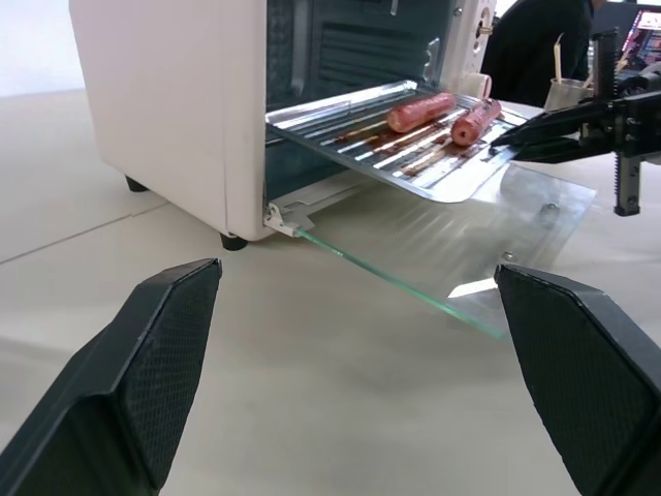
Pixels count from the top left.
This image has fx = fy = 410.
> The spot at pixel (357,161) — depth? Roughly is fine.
0.25 meters
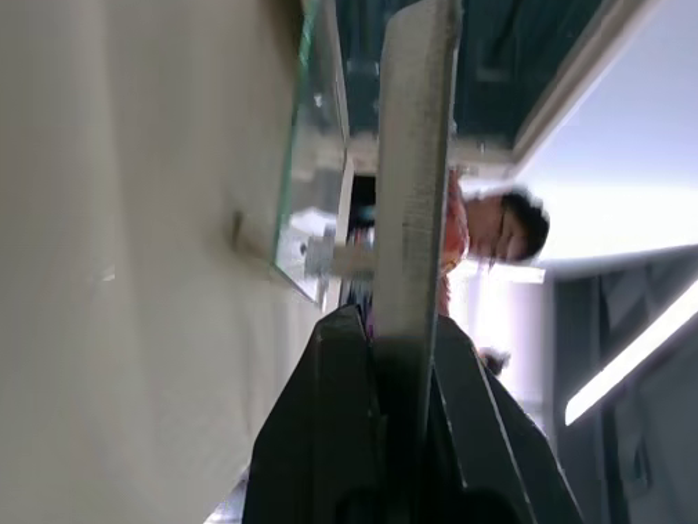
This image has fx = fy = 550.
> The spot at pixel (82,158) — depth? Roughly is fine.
0.15 meters
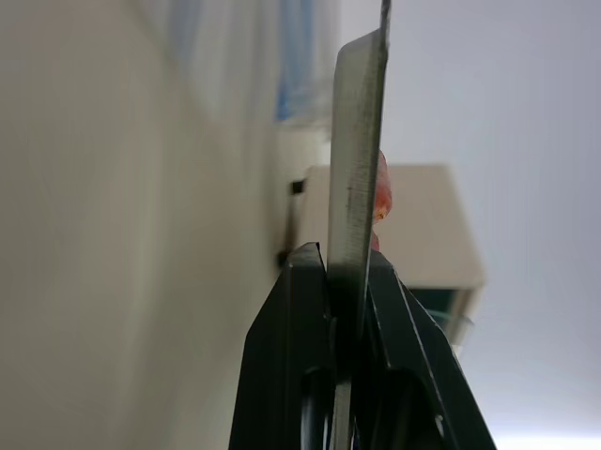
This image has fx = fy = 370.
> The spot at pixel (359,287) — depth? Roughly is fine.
0.06 meters
